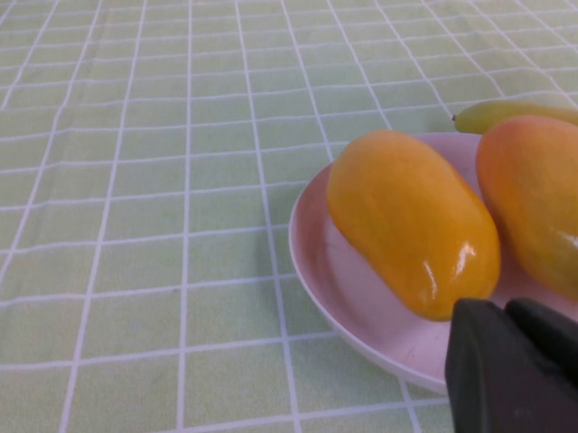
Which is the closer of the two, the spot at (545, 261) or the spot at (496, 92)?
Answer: spot at (545, 261)
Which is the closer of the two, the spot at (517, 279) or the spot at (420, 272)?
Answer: spot at (420, 272)
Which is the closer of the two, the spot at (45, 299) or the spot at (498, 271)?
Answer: spot at (498, 271)
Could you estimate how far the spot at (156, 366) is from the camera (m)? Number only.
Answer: 0.249
